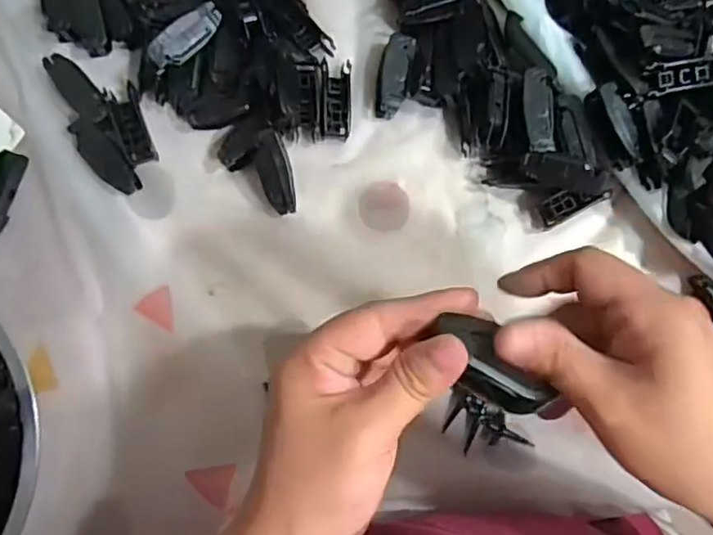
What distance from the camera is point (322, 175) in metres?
0.357

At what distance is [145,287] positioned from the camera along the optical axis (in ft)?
1.122

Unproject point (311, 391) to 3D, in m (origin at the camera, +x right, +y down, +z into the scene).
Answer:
(-0.016, 0.046, 0.220)

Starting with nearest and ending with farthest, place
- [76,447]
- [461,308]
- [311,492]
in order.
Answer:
[311,492] → [461,308] → [76,447]

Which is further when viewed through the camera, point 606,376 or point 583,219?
point 583,219

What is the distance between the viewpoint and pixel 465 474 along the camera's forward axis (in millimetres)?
335

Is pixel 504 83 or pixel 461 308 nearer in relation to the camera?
pixel 461 308

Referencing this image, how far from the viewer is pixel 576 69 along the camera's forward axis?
0.337 metres

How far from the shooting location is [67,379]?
34.0cm

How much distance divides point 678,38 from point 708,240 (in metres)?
0.118

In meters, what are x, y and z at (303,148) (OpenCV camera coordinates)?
(-0.032, -0.072, 0.355)

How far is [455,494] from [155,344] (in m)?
0.192

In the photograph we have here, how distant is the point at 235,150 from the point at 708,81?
27.9cm

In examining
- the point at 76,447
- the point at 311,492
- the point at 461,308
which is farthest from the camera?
the point at 76,447

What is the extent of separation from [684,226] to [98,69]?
355 mm

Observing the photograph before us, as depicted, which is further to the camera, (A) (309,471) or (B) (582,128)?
(B) (582,128)

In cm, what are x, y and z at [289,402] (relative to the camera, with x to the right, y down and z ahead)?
(-2.5, 5.0, 22.0)

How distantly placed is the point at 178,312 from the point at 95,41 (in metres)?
0.167

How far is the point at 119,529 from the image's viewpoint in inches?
13.01

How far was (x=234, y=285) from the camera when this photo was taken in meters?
0.348

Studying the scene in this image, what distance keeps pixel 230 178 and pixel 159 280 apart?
0.073 meters

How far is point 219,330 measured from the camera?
0.342m

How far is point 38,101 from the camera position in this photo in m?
0.346
